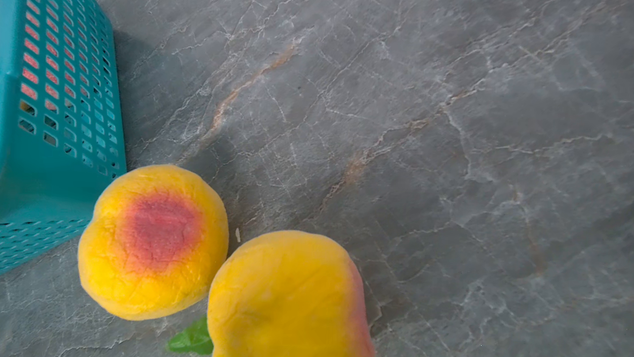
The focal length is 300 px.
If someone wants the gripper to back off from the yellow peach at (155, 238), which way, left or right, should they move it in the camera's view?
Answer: right
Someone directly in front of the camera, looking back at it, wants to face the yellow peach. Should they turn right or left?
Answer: right
